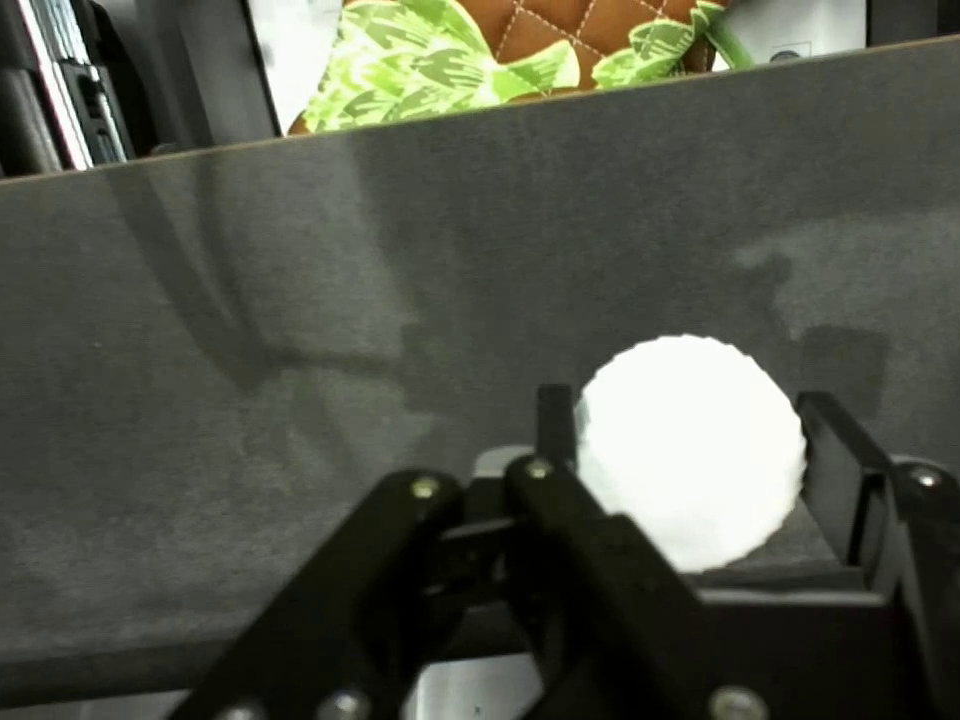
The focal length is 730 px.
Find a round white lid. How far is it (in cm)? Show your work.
Position in the image: (693, 456)
Edges: (612, 358), (769, 538)
Apparent span = sqrt((769 - 612)^2 + (538 - 358)^2) = 239 px
Physical span: about 5.1 cm
Depth = focal length * physical span / apparent span = 730 * 5.1 / 239 = 15.6 cm
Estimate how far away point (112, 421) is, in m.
0.224
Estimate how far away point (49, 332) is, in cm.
21.4
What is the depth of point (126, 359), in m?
0.217
